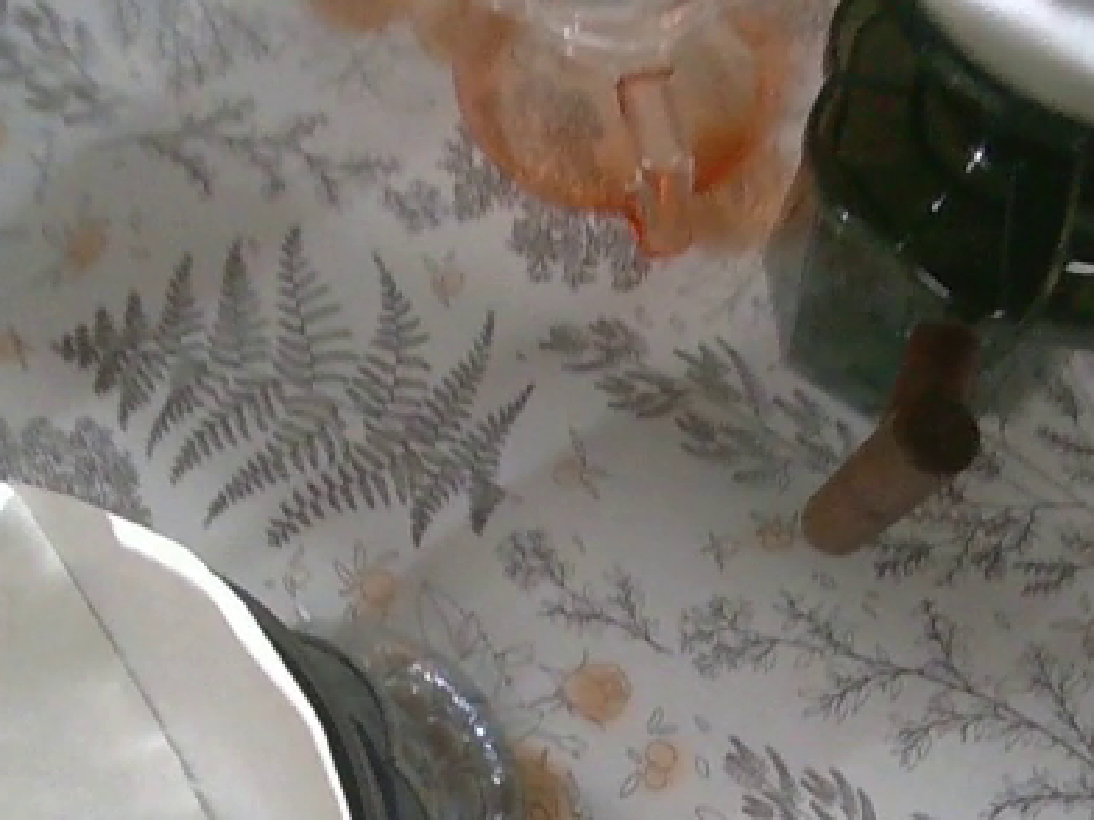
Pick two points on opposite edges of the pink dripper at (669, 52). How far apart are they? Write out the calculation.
Physical span ≈ 10.2 cm
Opposite edges: (473, 52), (785, 52)
Span in the image = 785 - 473 = 312 px
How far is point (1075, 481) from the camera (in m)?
0.317
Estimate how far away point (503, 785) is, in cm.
31.5
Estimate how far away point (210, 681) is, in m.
0.168
